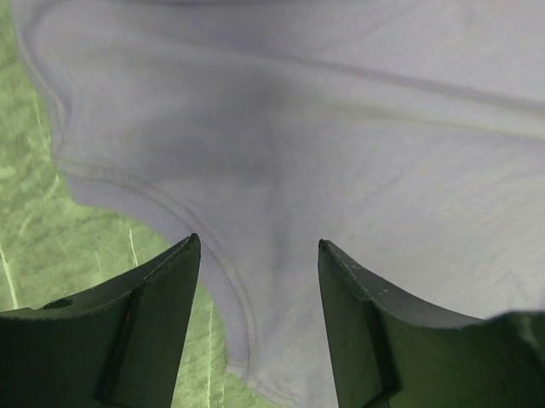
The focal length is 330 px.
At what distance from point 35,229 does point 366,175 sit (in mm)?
210

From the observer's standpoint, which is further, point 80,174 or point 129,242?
point 129,242

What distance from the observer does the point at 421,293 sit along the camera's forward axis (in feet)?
0.896

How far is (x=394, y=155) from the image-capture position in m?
0.222

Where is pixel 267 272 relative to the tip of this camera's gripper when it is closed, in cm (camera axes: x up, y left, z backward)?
(-3.0, -0.3, -8.9)

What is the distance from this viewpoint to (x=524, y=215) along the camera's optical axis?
0.262 meters

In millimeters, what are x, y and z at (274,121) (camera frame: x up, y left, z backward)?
(50, -2, -199)

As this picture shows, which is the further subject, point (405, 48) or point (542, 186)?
point (542, 186)

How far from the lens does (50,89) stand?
0.173 metres

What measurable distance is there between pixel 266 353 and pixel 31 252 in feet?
0.592

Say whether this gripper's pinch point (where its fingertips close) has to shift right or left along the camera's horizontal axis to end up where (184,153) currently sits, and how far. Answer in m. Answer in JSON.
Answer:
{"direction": "left", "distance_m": 0.046}

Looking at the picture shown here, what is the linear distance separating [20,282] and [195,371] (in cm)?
13.9

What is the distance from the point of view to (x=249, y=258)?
0.761 feet

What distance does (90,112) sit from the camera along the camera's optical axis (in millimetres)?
180

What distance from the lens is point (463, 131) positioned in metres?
0.225

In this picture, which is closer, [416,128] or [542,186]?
[416,128]

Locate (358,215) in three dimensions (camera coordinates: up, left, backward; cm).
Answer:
(-0.7, -6.1, -23.3)

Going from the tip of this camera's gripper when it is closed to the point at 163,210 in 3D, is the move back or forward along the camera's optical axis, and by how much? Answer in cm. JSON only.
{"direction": "forward", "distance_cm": 5.9}

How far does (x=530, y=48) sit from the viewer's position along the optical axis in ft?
0.695

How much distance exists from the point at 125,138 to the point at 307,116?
10.7cm

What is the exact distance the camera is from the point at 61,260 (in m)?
0.208

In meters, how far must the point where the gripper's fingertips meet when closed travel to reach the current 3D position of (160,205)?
0.087

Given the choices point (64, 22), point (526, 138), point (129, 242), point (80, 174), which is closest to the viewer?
point (64, 22)

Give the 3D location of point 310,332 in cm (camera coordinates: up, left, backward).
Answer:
(-10.2, -3.1, -26.7)

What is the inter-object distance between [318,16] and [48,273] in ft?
0.735

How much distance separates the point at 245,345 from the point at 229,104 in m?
0.182

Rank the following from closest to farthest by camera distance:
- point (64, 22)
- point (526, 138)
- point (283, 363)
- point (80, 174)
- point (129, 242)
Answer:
point (64, 22), point (80, 174), point (129, 242), point (526, 138), point (283, 363)
